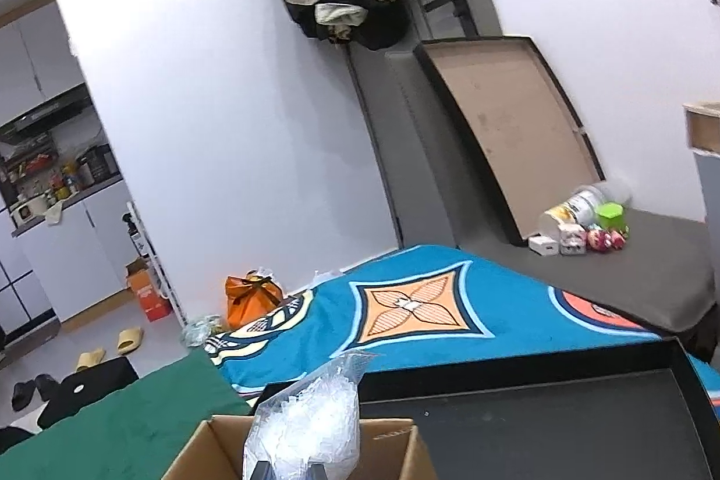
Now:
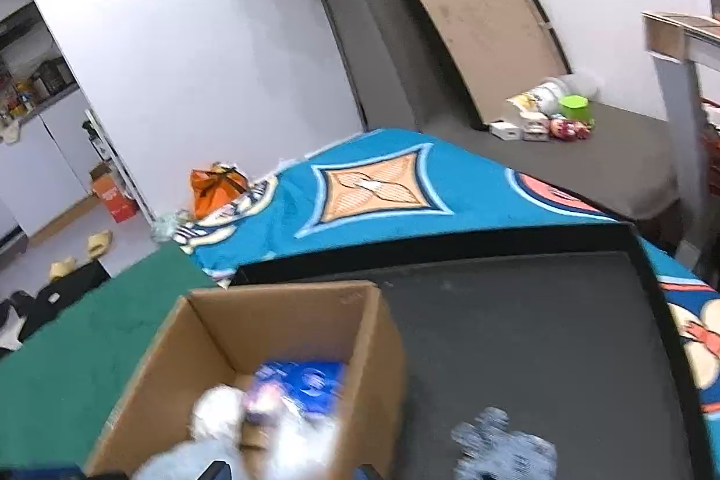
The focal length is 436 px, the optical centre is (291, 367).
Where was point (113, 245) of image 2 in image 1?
[143, 344]
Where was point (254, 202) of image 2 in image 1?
[288, 317]
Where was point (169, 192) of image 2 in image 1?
[203, 296]
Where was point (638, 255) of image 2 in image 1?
[686, 372]
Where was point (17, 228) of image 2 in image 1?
[50, 311]
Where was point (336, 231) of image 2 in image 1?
[372, 354]
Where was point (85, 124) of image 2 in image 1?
[126, 216]
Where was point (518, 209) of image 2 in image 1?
[561, 330]
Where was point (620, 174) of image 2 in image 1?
[658, 283]
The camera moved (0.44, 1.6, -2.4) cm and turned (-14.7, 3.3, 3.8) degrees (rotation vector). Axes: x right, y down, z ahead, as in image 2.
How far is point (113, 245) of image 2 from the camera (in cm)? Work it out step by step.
Match in image 1: (143, 344)
Lens distortion: too large to triangulate
Depth by eye ~ 178.8 cm
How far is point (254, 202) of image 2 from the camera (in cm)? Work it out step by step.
Match in image 1: (288, 317)
Lens distortion: too large to triangulate
Depth by eye ~ 60.3 cm
